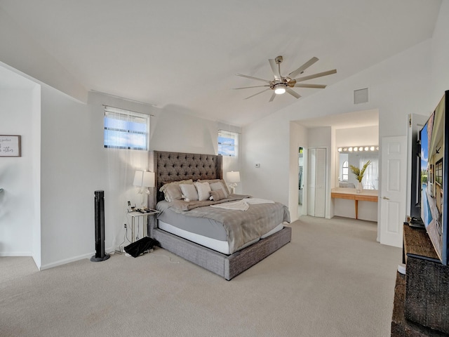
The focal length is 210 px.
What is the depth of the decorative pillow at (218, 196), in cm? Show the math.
Edge pixels: (210, 195), (226, 195)
Physical size ≈ 31.4 cm
Apparent size = 226 - 210 = 16 px
Depth = focal length * physical size / apparent size = 210 * 31.4 / 16 = 412.1 cm
